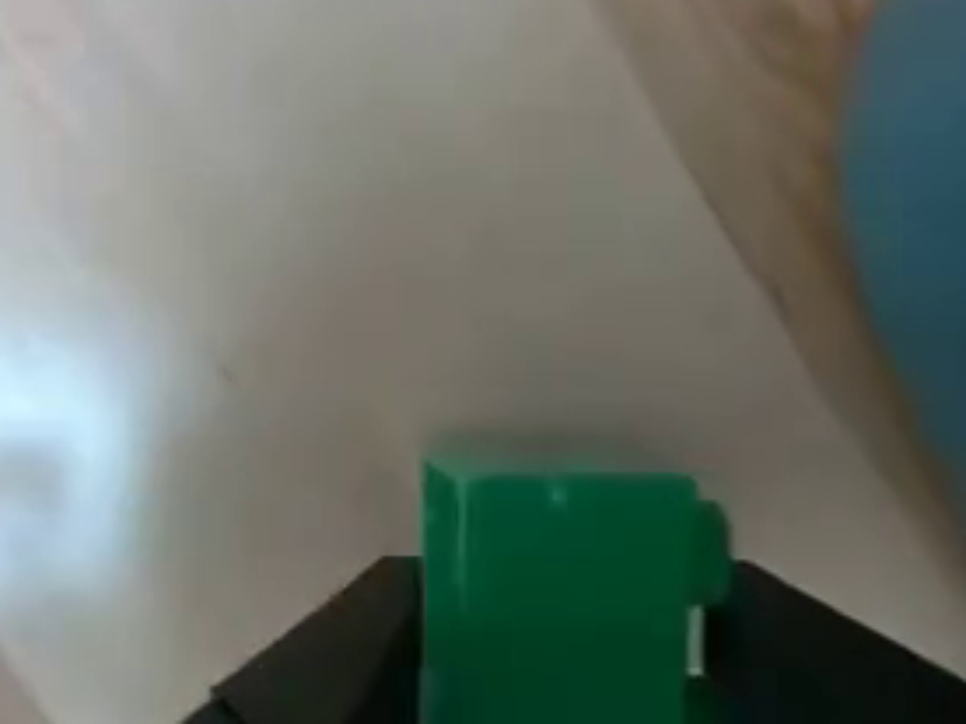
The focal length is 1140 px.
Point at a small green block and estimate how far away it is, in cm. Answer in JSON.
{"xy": [575, 554], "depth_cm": 8.9}
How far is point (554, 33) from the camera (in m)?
0.118
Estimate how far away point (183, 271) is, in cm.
11.4
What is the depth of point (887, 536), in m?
0.127
